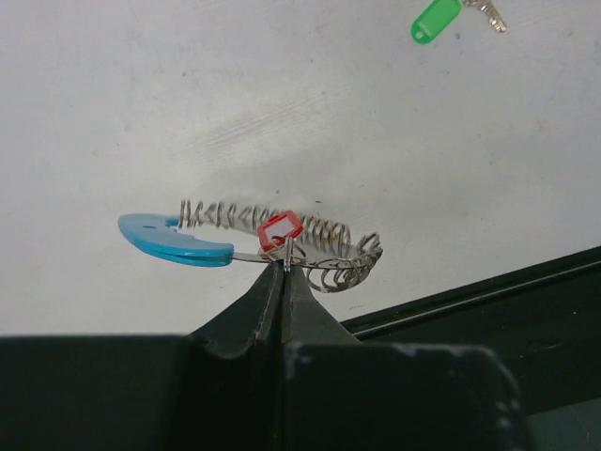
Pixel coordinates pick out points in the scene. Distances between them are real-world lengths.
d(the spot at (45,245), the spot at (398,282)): 353 mm
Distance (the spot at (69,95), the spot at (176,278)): 196 mm
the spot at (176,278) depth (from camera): 369 mm
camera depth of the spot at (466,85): 322 mm
